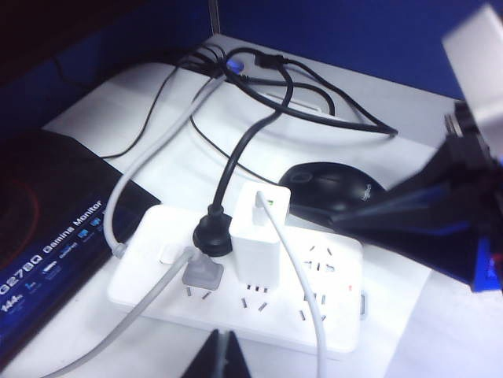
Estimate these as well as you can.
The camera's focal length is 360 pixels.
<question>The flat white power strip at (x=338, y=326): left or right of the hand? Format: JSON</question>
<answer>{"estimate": "right"}</answer>
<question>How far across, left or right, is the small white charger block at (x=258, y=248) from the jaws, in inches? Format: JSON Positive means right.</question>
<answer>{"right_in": 0.3}</answer>
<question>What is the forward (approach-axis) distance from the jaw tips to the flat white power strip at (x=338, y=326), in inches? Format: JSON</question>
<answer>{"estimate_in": 4.1}</answer>
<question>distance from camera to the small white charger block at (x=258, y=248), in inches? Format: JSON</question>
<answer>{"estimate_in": 8.5}</answer>
